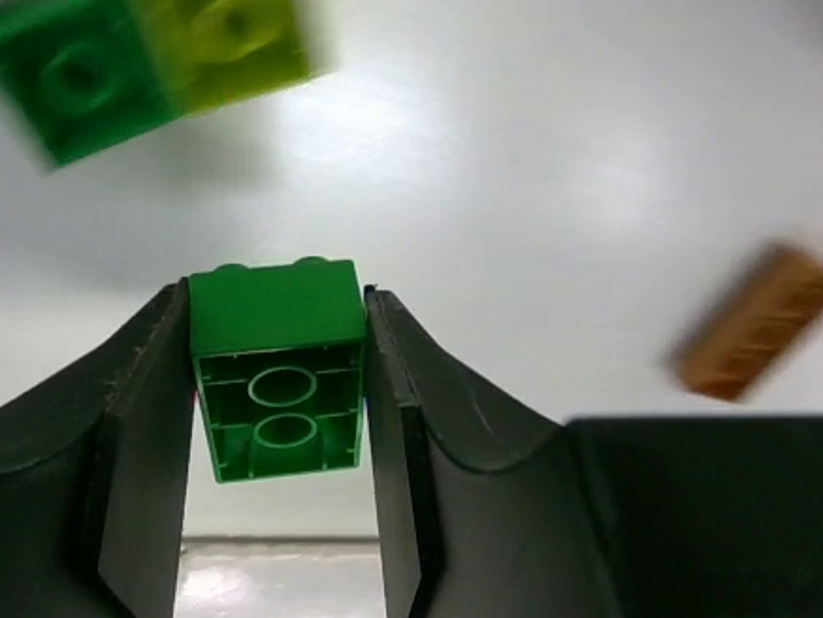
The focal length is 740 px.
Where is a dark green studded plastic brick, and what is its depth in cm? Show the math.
Position in the image: (64, 49)
Edges: (10, 96), (142, 41)
Span in pixels = sqrt((142 - 10)^2 + (96 - 41)^2) = 143 px
True span ≈ 2.9 cm
Distance = focal length * true span / span in pixels = 740 * 2.9 / 143 = 15.0 cm
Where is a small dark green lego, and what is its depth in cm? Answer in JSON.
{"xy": [277, 332], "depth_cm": 12.9}
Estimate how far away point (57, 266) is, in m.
0.196
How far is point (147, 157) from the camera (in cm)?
18.3
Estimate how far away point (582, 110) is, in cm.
20.3
